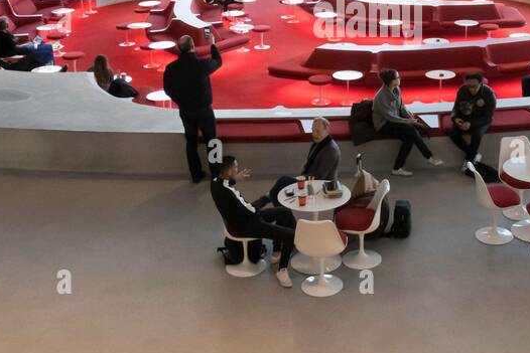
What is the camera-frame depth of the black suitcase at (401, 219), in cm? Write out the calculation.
Edge pixels: (401, 199), (400, 239)
Physical size across the line of sight ≈ 34.4 cm
Size in pixels = sqrt((401 - 400)^2 + (239 - 199)^2) = 40 px
Focal length ≈ 850 px
Distance from the camera = focal length * physical size / size in pixels = 850 * 34.4 / 40 = 731.0 cm
